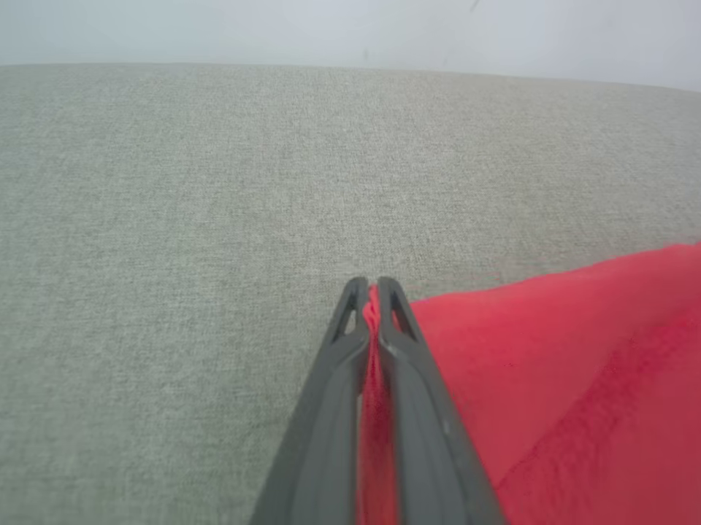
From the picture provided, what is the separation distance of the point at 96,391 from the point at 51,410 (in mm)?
14

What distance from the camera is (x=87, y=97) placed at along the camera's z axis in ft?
0.725

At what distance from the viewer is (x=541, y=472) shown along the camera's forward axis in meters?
0.115

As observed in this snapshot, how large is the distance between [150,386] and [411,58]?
444 mm

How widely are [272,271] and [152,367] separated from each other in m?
0.055

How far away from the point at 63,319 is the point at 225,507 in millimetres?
92

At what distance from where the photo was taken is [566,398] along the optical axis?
0.423 feet

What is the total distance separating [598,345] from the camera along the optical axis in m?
0.140

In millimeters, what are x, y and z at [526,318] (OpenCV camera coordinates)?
(71, 22, 142)

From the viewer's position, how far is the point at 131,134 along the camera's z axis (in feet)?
0.650

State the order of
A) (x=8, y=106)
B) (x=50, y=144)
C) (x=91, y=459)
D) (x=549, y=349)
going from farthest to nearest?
(x=8, y=106) > (x=50, y=144) > (x=549, y=349) > (x=91, y=459)

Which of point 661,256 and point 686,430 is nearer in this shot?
point 686,430

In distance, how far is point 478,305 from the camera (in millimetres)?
144

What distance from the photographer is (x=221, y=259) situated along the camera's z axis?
0.153 m

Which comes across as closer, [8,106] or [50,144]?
[50,144]

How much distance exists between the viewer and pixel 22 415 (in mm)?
117

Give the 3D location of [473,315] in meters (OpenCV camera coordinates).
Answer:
(0.049, 0.021, 0.141)

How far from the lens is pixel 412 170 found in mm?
195

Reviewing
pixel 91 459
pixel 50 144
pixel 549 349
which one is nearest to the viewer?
pixel 91 459

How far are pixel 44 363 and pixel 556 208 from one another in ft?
0.772

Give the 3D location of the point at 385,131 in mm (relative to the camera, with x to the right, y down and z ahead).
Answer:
(21, -80, 216)

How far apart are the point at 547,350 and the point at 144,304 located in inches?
6.15
